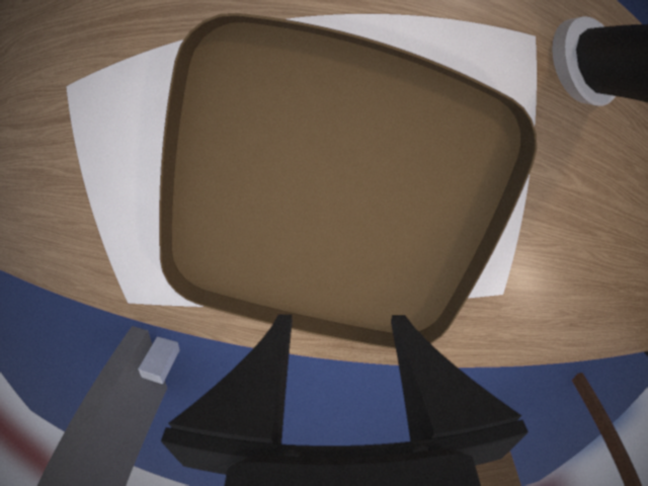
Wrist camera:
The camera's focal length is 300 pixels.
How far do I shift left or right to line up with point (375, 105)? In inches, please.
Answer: 1.3 inches to the right, approximately.
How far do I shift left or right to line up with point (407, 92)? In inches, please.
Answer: 2.3 inches to the right, approximately.
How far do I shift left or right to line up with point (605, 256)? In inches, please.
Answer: 14.6 inches to the right, approximately.
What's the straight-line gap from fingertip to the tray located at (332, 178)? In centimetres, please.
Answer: Looks like 14.4 centimetres.
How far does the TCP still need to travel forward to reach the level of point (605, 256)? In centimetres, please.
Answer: Still 13.5 centimetres.
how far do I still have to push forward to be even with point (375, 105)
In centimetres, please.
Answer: 14.1 centimetres or so.
